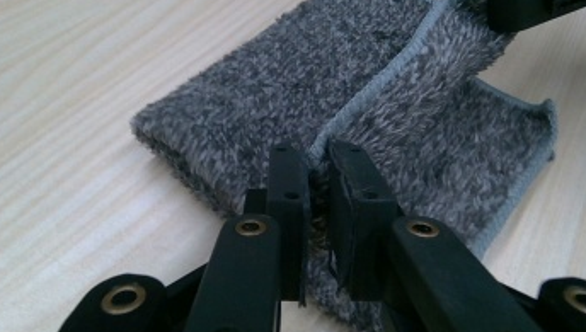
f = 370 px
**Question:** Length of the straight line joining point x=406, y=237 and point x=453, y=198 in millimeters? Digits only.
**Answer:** 107

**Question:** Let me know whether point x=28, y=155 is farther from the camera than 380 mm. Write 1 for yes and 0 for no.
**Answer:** 0

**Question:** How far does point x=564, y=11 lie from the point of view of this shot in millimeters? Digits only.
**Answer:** 144

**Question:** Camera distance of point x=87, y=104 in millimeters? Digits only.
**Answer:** 175

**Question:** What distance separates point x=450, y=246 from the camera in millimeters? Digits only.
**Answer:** 64

